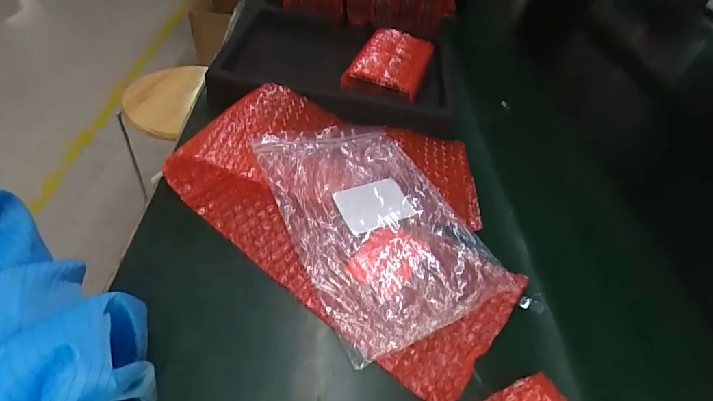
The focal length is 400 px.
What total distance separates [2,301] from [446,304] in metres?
0.280

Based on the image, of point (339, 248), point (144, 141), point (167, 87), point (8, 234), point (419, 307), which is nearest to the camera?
point (8, 234)

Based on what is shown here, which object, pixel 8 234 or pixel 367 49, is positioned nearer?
pixel 8 234

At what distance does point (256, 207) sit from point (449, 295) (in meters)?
0.188

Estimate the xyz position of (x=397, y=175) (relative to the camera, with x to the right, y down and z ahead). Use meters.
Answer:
(0.043, -0.026, 0.417)

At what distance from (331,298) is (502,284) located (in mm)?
147

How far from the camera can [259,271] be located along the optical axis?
0.329 m

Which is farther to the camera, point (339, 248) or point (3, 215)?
point (339, 248)

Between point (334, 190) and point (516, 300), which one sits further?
point (334, 190)

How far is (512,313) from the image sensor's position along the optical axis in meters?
0.320

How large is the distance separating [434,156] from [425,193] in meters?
0.070

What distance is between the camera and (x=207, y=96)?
0.502m

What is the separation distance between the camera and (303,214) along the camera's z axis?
1.186 ft

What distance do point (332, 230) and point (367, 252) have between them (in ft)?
0.124

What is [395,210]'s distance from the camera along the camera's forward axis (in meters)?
0.385

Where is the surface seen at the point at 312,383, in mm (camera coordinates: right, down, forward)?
(-30, 125, 273)

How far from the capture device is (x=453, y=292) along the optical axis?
323 mm

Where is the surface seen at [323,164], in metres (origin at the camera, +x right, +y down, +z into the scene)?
(-0.033, -0.036, 0.402)

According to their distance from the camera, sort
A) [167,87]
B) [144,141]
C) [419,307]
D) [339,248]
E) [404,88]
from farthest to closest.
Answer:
[144,141], [167,87], [404,88], [339,248], [419,307]

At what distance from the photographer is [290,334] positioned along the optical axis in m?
0.297

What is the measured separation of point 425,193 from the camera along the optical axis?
401 mm

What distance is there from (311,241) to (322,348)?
94 mm

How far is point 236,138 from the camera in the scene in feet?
1.285
